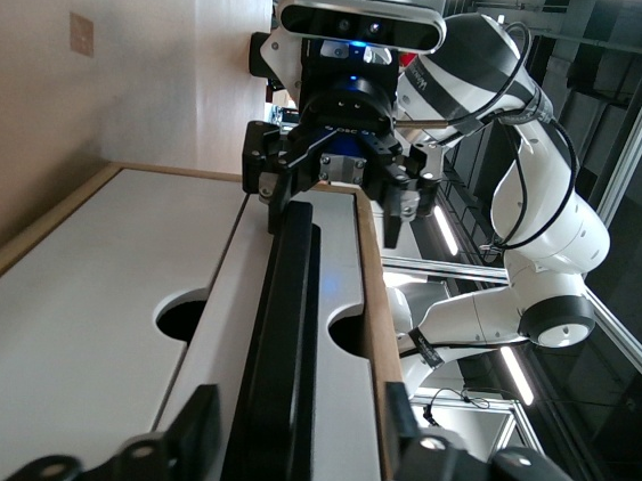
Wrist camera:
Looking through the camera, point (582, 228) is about 55.1cm away.
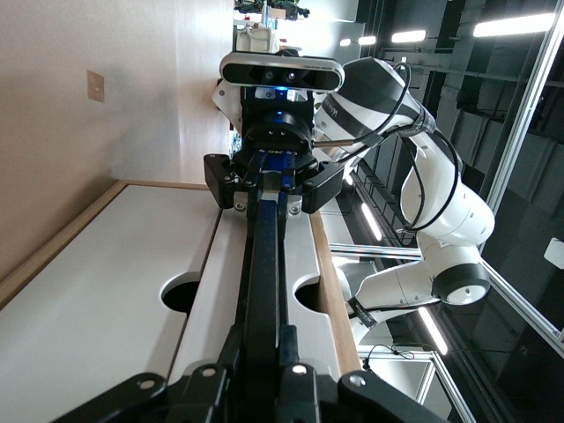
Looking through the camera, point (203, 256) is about 25.1cm away.
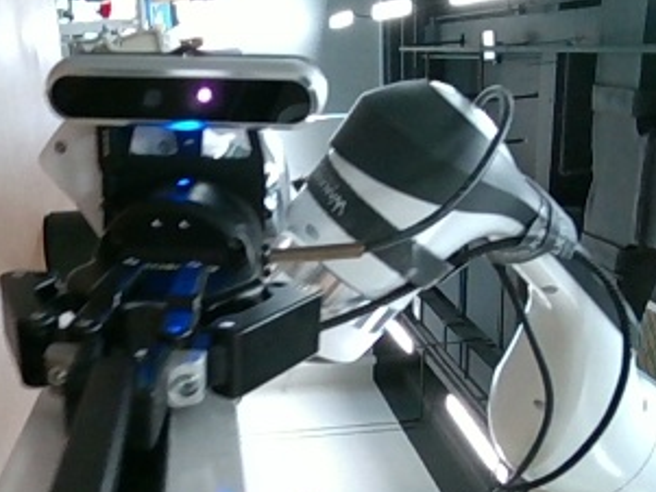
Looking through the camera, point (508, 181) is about 53.4cm away.
